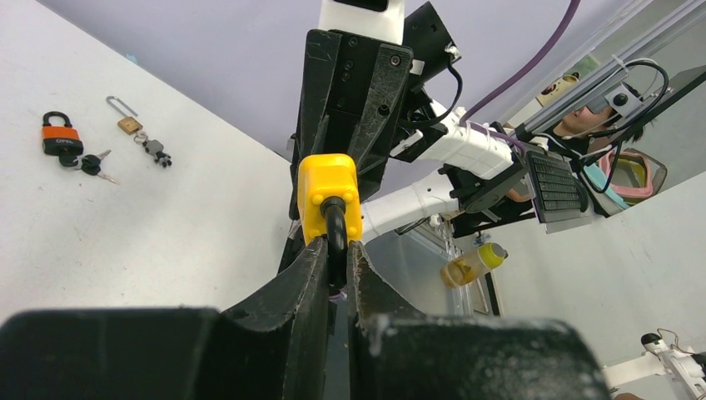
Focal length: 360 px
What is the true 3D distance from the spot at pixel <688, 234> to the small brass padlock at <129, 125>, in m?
About 2.535 m apart.
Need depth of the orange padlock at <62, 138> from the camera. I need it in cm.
Roughly 52.4 cm.
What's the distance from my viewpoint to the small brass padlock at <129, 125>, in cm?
About 62.5 cm from the camera.
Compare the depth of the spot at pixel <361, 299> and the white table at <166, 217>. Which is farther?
The farther one is the white table at <166, 217>.
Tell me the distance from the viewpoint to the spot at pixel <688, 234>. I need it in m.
The depth is 1.890 m.
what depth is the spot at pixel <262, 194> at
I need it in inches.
About 29.5 in.
